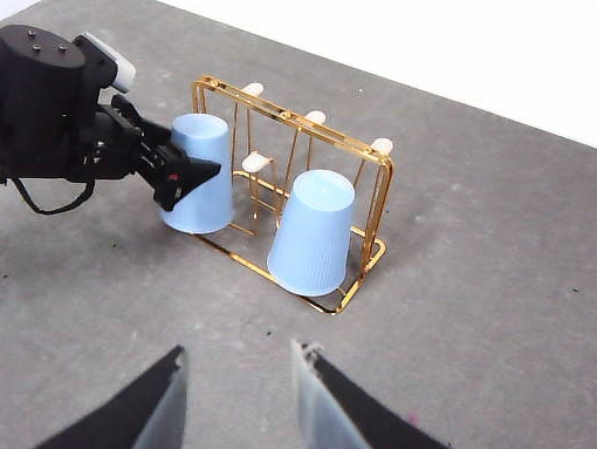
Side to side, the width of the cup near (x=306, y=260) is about 6.6 cm.
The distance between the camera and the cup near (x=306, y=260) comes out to 49.0 cm.
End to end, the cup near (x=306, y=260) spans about 12.5 cm.
